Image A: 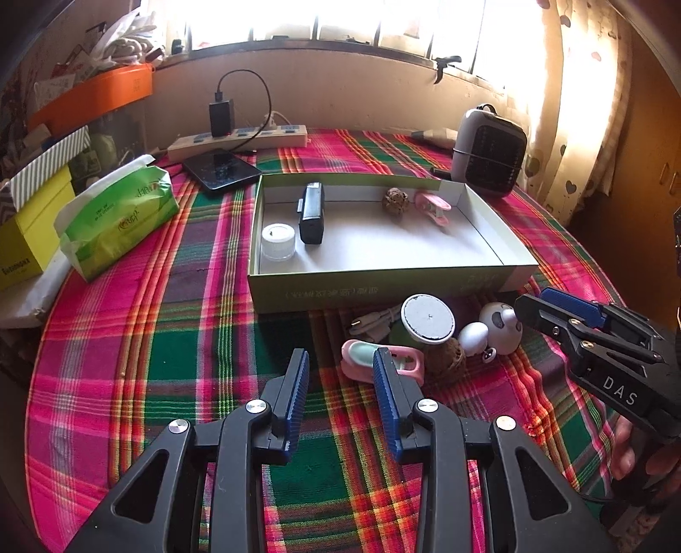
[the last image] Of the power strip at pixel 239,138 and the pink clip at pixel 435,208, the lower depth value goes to the pink clip.
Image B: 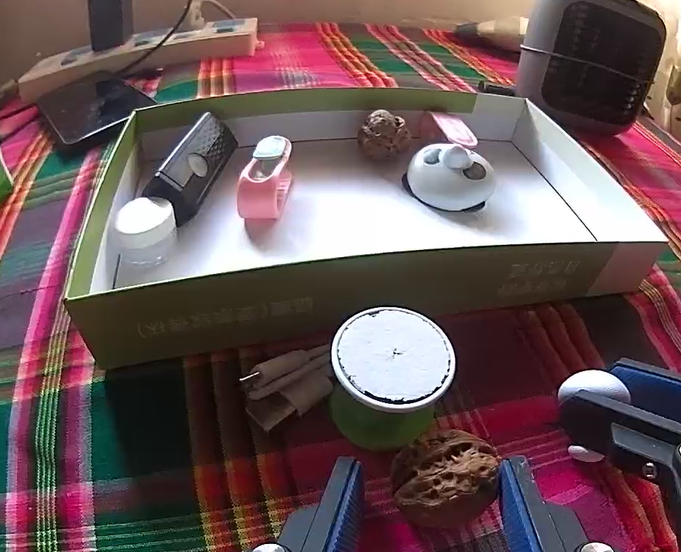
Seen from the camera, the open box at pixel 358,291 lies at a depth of 147 mm.
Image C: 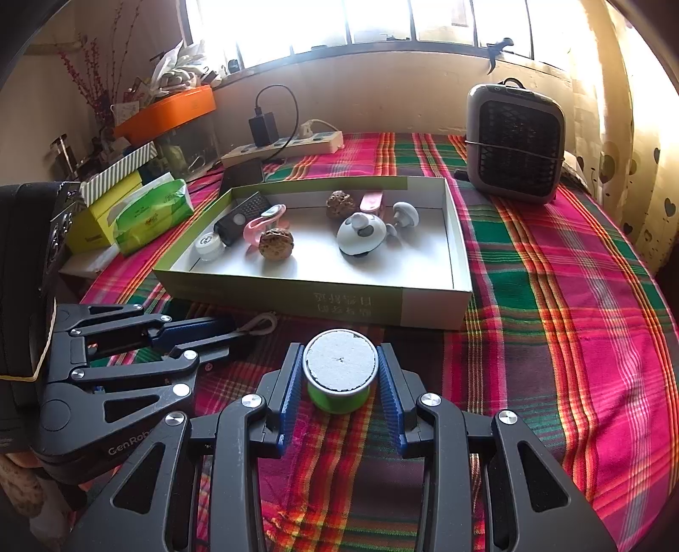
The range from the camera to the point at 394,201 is 247 mm.
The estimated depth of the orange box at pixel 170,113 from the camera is 382 mm.
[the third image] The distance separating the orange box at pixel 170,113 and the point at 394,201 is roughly 522 mm.
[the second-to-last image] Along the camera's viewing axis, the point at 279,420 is 130 mm out.
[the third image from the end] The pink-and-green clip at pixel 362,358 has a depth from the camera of 133 mm.
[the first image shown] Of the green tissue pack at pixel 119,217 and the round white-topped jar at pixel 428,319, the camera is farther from the green tissue pack.
